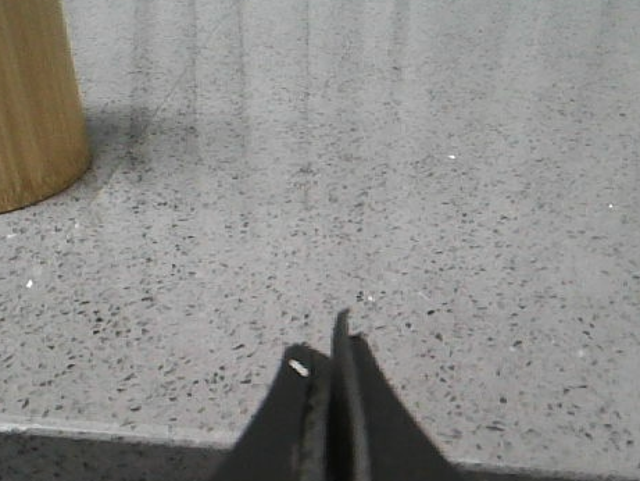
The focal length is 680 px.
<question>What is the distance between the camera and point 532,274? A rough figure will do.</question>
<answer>24 cm</answer>
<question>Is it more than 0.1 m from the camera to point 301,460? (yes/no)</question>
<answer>No</answer>
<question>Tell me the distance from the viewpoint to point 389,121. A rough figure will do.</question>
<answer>34 cm</answer>
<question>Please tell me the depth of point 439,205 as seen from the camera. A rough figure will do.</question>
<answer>28 cm</answer>
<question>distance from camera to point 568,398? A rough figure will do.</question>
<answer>19 cm</answer>
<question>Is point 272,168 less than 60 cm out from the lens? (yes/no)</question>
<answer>Yes</answer>
